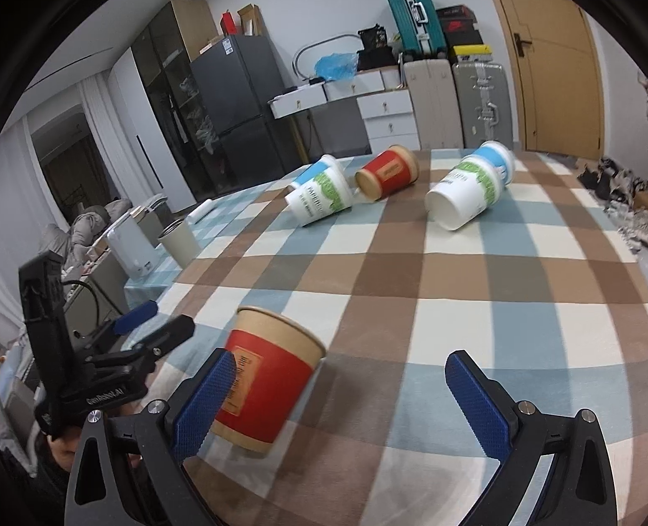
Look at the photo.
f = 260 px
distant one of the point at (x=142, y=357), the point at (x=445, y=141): point at (x=445, y=141)
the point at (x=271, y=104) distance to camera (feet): 6
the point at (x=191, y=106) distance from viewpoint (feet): 6
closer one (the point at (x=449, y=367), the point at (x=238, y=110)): point at (x=449, y=367)
